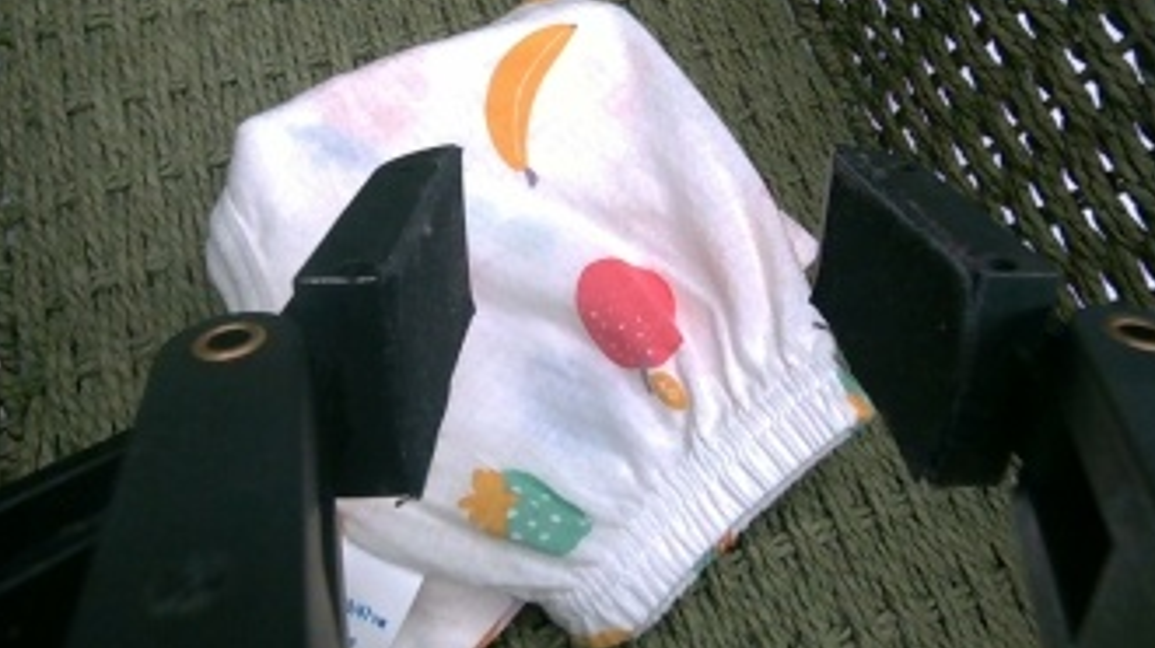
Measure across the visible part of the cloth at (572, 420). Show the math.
True span ≈ 15.0 cm
Opposite edges: (430, 42), (649, 626)
Span in pixels = sqrt((649 - 430)^2 + (626 - 42)^2) = 624 px
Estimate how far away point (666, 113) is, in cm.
20.8
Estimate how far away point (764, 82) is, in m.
0.248
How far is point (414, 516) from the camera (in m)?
0.158
